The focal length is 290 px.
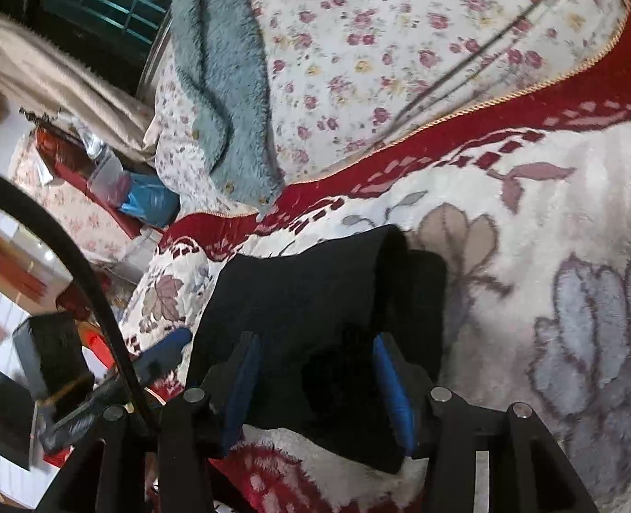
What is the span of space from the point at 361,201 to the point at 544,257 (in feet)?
0.796

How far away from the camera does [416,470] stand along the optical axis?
0.122 meters

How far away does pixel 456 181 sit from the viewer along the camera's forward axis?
235 millimetres

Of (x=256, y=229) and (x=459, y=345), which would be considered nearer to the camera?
(x=459, y=345)

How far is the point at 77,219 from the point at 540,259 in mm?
1952

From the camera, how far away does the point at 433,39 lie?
0.898 feet

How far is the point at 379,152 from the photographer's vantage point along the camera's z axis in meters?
0.422

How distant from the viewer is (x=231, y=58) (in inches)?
18.37

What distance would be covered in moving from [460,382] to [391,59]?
1.323ft

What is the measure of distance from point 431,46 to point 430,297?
34.1cm

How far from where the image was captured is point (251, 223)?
67.7cm

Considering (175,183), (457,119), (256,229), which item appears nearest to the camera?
(457,119)

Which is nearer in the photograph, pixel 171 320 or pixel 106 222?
pixel 171 320

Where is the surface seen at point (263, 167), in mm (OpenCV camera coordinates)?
(-105, -182, 555)

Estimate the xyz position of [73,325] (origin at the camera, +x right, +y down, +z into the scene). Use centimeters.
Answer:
(-24.5, 6.7, 20.3)

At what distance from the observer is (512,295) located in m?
0.138

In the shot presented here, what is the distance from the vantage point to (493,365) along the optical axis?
0.126 meters

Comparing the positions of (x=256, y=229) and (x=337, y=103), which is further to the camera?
(x=256, y=229)

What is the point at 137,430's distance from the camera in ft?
0.187

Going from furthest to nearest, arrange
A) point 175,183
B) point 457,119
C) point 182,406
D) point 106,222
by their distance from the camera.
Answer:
point 106,222, point 175,183, point 457,119, point 182,406

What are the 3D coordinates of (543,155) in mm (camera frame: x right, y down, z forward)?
(196, -89, 175)

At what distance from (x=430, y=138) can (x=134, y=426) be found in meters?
0.396

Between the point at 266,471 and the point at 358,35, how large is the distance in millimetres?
568
